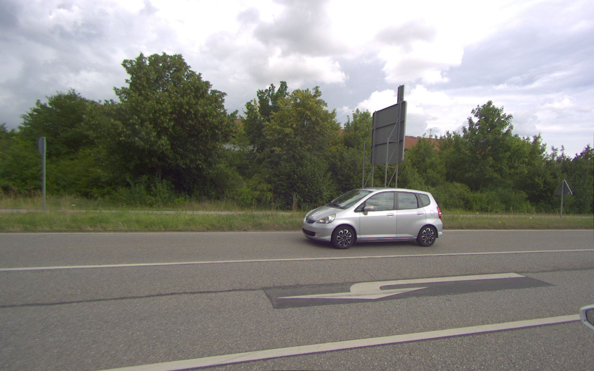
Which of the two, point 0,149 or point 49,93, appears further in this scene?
point 49,93

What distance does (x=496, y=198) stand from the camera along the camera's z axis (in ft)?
75.1

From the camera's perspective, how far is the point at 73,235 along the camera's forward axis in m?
7.28

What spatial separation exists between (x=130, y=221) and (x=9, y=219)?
3051mm

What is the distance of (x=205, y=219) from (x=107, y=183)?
10979mm

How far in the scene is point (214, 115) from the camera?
1650 centimetres

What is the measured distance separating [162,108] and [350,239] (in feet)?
38.8

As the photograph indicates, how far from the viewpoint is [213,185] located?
20675 mm

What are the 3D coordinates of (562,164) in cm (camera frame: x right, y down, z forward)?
(2219, -189, 2566)

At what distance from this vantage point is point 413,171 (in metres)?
23.1

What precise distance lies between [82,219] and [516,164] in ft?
101

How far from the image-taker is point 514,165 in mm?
23965

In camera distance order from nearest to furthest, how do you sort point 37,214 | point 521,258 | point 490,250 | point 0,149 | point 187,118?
point 521,258
point 490,250
point 37,214
point 187,118
point 0,149

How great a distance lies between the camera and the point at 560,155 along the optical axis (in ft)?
84.4

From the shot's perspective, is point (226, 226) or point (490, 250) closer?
point (490, 250)

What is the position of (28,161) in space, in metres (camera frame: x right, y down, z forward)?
(-16.15, -1.53, 18.16)

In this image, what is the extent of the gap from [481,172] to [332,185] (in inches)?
495

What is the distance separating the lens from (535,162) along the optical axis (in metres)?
24.6

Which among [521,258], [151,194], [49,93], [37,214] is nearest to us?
[521,258]

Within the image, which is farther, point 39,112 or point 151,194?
point 39,112

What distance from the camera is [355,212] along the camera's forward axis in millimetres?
7695

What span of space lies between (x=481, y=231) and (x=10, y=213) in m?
15.2

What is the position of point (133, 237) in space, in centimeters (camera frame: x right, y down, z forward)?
(-408, 118, 750)
